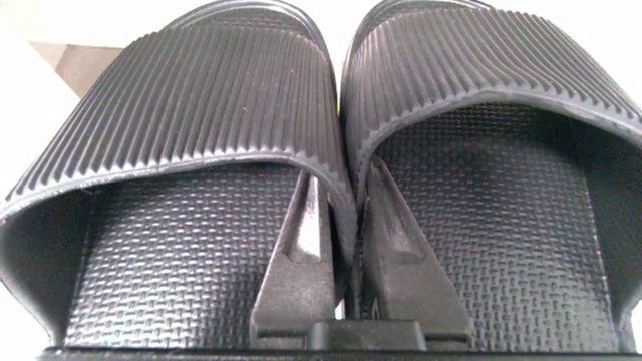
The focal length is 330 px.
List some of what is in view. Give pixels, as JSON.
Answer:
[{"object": "black ribbed rubber slippers", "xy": [211, 120]}]

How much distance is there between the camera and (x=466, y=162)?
140mm
